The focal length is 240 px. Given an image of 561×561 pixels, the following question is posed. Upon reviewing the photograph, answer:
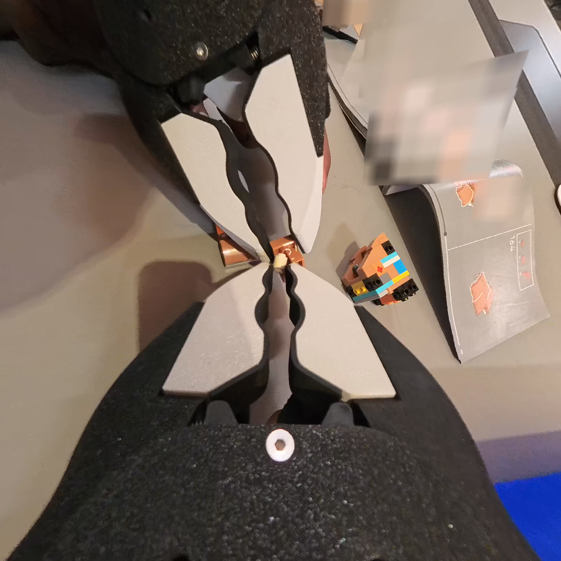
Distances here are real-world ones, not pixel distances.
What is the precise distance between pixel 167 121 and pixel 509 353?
31.8 cm

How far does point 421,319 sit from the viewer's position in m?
0.20

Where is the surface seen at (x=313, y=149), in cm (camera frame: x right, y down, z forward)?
(1.6, -6.3, 11.3)

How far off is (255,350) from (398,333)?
0.16 meters

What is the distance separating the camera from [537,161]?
294 millimetres

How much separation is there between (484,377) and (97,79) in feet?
1.33

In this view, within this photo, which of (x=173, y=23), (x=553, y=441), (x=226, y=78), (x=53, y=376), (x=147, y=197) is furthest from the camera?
(x=553, y=441)

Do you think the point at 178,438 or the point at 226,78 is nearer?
the point at 178,438

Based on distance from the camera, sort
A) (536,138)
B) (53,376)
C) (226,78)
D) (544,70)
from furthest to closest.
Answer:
(544,70)
(536,138)
(53,376)
(226,78)

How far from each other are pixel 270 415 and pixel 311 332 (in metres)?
0.11

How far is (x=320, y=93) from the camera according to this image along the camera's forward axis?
0.10 metres

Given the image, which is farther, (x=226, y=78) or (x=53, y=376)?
(x=53, y=376)

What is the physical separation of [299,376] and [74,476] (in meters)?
0.05

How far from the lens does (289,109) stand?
0.11m

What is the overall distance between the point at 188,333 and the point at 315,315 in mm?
46

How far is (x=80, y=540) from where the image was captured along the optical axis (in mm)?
38

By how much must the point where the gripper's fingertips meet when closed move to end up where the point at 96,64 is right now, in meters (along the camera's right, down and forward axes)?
(-0.139, -0.155, 0.034)

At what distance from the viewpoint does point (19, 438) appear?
128 mm

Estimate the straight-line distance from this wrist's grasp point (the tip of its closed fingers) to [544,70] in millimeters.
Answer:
539

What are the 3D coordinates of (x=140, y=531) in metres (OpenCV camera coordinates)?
(-0.023, 0.041, 0.039)

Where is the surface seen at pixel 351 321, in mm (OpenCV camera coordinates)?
(27, 15, 88)

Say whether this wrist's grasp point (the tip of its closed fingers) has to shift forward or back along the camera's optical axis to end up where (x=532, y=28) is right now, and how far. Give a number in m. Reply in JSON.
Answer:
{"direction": "forward", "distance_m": 0.229}

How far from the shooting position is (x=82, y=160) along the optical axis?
17.0cm

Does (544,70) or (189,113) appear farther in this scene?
(544,70)

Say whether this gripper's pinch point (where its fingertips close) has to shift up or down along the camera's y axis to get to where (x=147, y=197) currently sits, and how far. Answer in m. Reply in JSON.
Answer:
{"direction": "up", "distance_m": 0.053}

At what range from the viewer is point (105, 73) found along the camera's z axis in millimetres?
190

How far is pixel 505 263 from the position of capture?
0.22m
